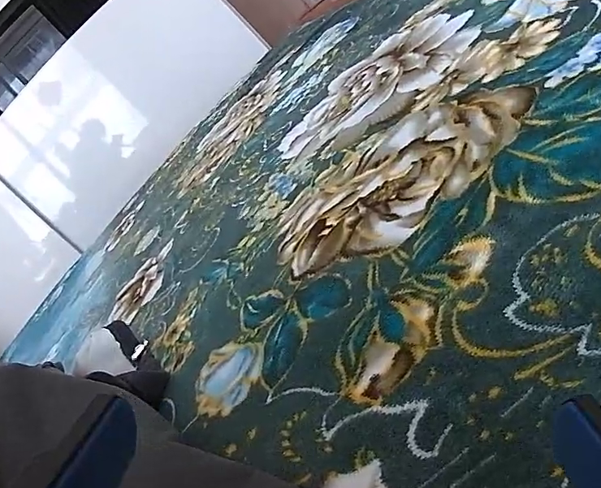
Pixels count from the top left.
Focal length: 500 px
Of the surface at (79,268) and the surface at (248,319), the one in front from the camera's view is the surface at (248,319).
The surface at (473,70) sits fifteen inches from the camera.
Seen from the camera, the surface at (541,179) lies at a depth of nine inches.
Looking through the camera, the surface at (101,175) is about sixty-five inches away.
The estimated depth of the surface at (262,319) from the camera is fourteen inches.
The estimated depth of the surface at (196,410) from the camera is fourteen inches.
